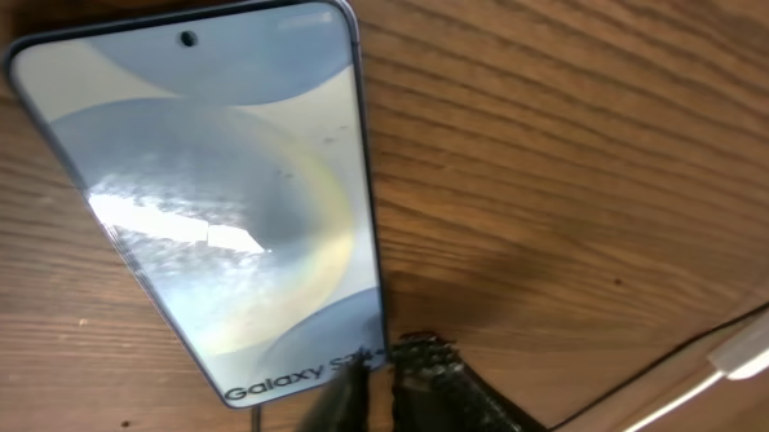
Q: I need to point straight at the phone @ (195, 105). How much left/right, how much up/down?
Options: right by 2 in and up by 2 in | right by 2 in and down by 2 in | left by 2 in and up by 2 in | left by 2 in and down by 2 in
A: left by 2 in and up by 2 in
